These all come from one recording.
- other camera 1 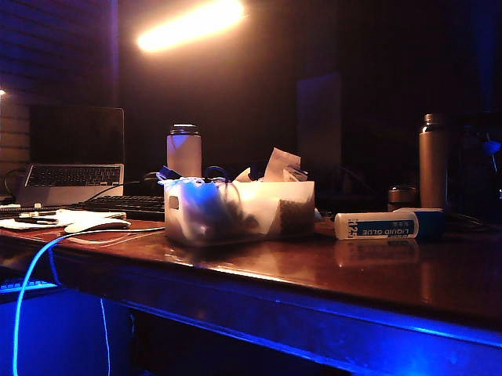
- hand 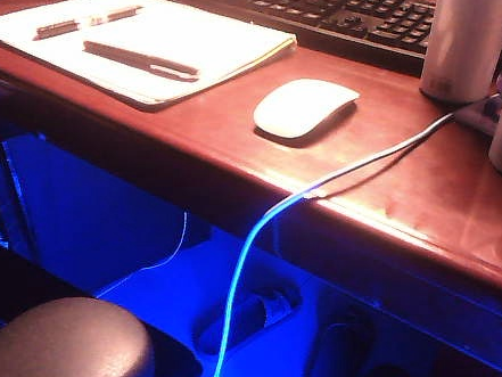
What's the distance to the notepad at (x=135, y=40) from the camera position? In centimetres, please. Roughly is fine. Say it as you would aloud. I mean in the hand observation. Fifty-seven centimetres
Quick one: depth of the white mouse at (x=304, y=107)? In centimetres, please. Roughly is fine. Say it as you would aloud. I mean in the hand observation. Forty-four centimetres
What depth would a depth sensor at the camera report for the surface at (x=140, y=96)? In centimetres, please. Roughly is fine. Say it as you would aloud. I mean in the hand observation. Forty-six centimetres
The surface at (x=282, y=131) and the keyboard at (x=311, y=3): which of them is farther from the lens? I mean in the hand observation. The keyboard at (x=311, y=3)
